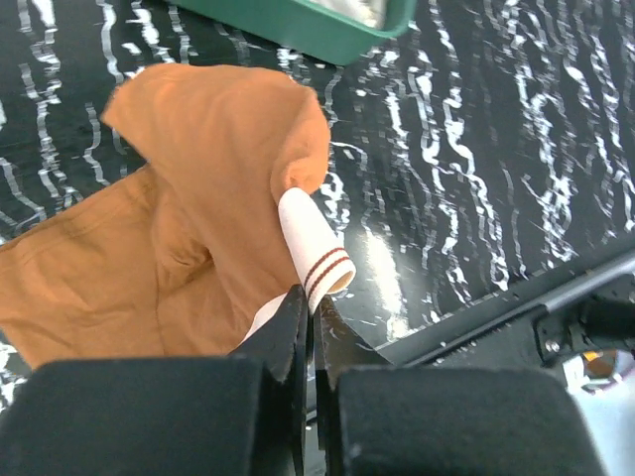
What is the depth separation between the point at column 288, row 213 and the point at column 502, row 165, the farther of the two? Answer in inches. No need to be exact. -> 13
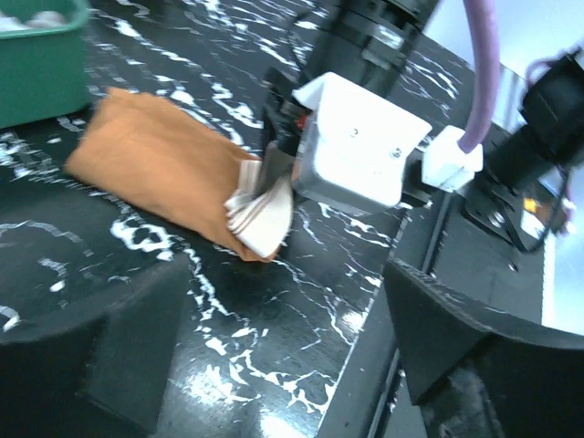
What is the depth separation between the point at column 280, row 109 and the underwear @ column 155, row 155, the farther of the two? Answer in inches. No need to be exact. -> 2
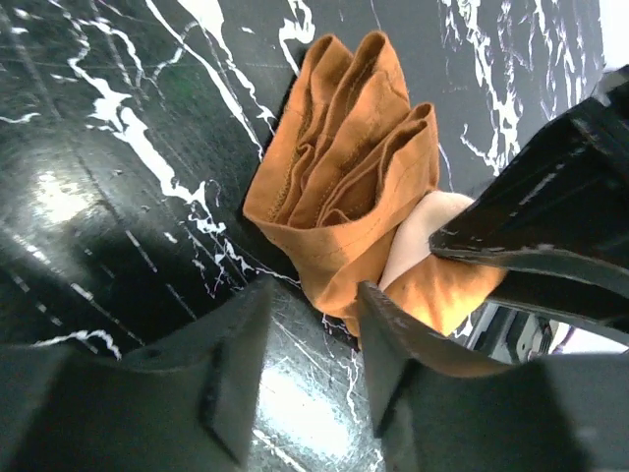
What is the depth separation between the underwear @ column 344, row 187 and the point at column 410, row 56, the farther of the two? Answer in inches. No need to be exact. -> 2
